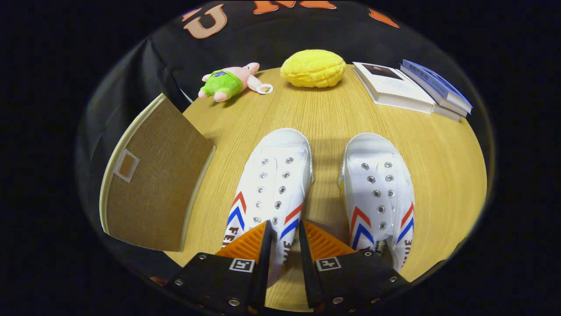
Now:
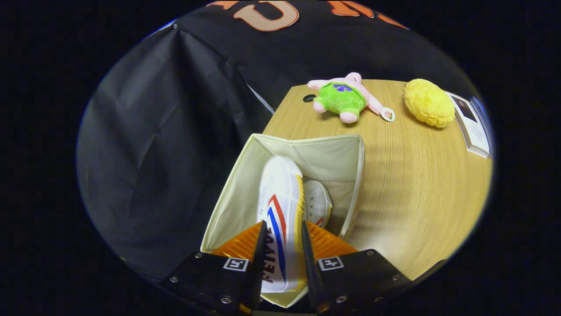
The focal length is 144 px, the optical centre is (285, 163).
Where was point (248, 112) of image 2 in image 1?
hidden
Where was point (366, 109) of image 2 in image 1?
[247, 89]
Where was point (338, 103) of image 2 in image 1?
[214, 87]
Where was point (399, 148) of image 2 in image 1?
[262, 114]
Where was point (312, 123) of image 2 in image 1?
[204, 110]
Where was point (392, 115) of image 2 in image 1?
[270, 89]
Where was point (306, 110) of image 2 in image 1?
[205, 101]
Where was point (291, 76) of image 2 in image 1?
hidden
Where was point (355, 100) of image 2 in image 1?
[227, 81]
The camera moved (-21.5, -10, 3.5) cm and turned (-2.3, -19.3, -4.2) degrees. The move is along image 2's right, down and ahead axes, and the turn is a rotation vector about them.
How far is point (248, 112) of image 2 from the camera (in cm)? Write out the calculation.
Same point in image 1: hidden, so can't triangulate
Depth: about 93.7 cm
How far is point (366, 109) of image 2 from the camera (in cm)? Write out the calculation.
Same point in image 1: (247, 89)
Lens distortion: too large to triangulate
Depth: about 36.9 cm
